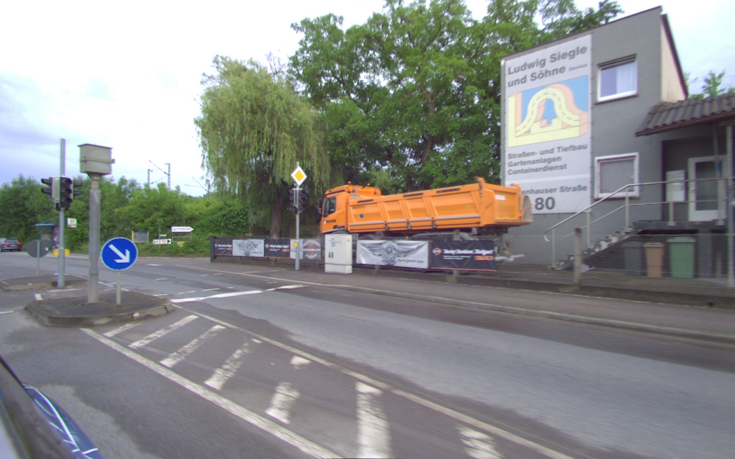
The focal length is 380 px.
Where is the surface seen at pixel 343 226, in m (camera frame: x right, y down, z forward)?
(-0.75, -0.07, 15.78)

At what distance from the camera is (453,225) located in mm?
11977

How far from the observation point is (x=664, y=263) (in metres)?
10.3

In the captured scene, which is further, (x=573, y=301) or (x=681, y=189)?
(x=681, y=189)

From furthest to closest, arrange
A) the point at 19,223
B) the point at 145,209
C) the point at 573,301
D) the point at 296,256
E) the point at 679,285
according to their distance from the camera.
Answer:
the point at 19,223 > the point at 145,209 > the point at 296,256 > the point at 679,285 > the point at 573,301

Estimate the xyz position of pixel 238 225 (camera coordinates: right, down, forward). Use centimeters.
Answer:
(-1317, -34, 4085)

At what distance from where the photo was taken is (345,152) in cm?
2173

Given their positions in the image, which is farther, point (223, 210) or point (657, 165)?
point (223, 210)

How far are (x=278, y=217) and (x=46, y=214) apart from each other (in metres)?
35.8

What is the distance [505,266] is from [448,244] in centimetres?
176

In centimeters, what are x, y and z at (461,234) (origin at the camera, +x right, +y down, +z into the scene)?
(285, 17, 1093)

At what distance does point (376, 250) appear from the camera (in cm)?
1283

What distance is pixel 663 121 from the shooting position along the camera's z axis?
30.4 ft

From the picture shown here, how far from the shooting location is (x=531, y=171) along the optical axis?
14.4m

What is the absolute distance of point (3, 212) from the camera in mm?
48326

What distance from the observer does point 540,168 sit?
1423cm

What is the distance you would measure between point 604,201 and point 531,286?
5756mm

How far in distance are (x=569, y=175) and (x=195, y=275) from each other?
14601 millimetres

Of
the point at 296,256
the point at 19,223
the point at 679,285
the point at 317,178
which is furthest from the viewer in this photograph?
the point at 19,223

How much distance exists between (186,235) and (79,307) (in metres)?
34.0

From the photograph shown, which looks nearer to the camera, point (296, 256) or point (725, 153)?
point (725, 153)

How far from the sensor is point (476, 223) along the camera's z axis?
1141 centimetres

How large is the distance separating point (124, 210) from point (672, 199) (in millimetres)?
40271
